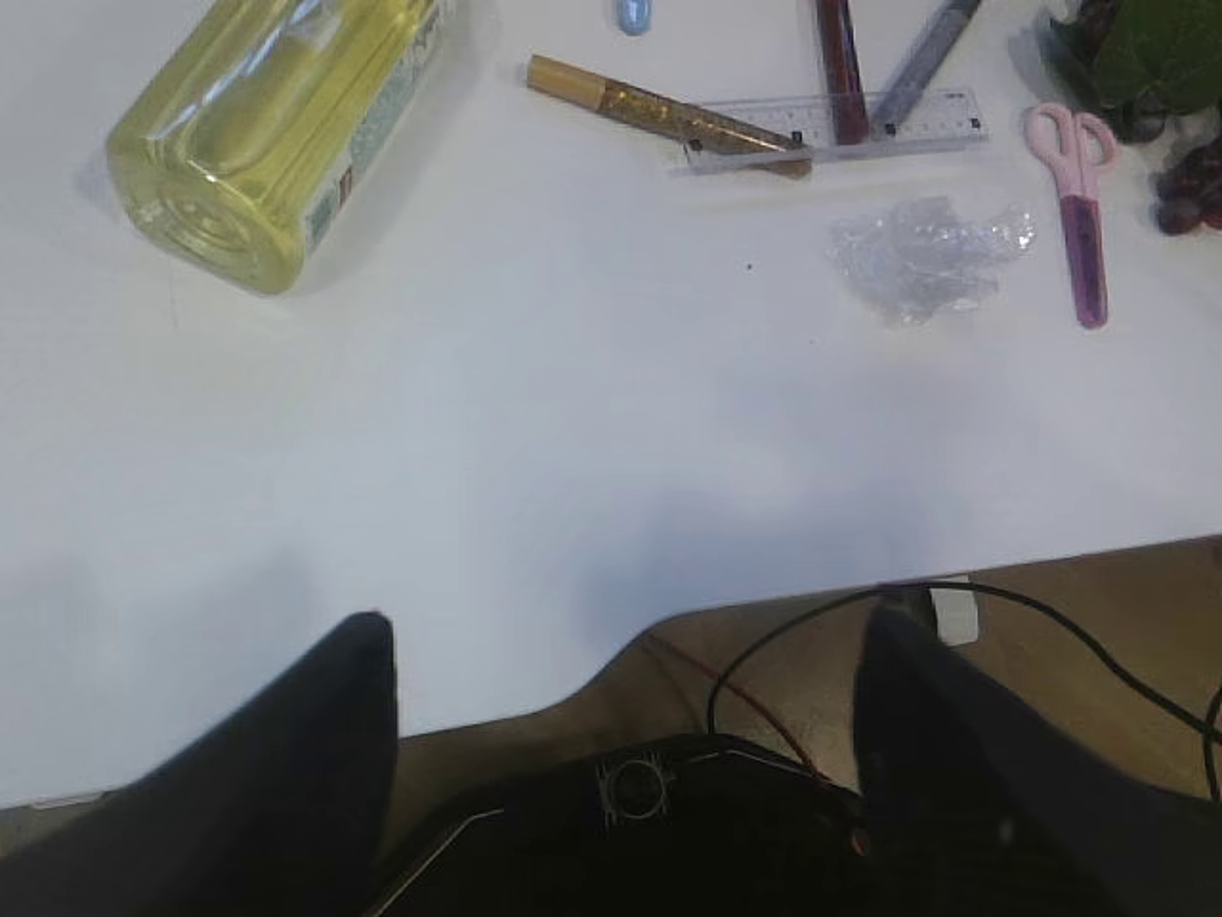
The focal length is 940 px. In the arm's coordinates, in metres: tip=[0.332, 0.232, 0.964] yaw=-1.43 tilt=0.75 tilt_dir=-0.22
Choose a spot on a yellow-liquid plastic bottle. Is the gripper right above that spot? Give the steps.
Yellow-liquid plastic bottle: pixel (243, 148)
Spot straight below the gripper: (427, 716)
Gap right in the picture ≈ -0.072 m
Gap up in the picture ≈ 0.161 m
Picture right, in the arm's axes = (cos(yaw), sin(yaw)) = (cos(-1.43), sin(-1.43)) = (0.140, -0.990)
Picture up, in the arm's axes = (-sin(yaw), cos(yaw)) = (0.990, 0.140)
Move = gap right · picture right + gap up · picture up = -0.072 · (0.140, -0.990) + 0.161 · (0.990, 0.140) = (0.149, 0.094) m
New position = tip + move = (0.332, 0.232) + (0.149, 0.094) = (0.481, 0.326) m
Distance to move = √(0.149² + 0.094²) = 0.176 m
Lined up (within 0.02 m)? 0.176 ≥ 0.02, so no
